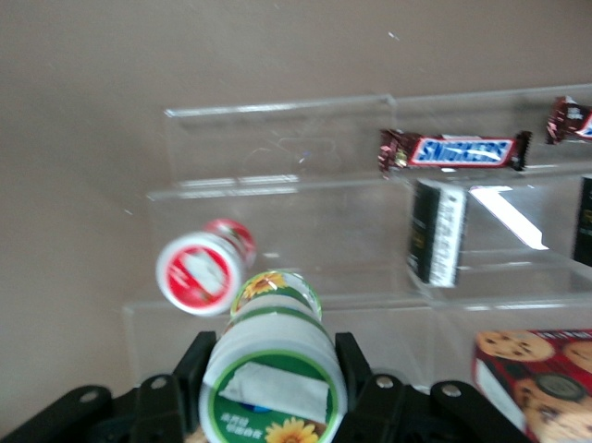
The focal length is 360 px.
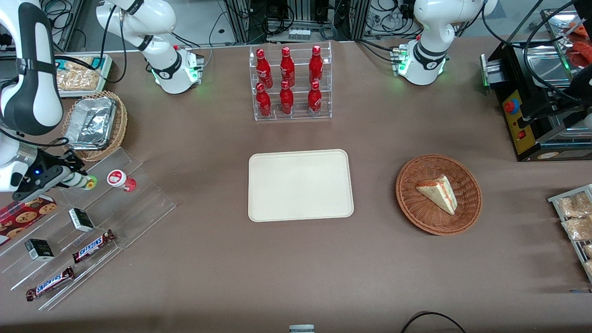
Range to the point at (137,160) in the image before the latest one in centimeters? 39.7
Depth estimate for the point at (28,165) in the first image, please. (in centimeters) 40.2
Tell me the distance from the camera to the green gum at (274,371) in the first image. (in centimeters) 12.5
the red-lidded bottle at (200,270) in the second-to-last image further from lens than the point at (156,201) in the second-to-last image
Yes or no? no
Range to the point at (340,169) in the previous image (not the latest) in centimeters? 39.1
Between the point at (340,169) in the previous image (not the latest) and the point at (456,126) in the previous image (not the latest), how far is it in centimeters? 13.2
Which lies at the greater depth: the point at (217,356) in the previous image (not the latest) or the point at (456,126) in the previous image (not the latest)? point at (456,126) in the previous image (not the latest)
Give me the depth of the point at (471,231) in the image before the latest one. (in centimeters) 39.5
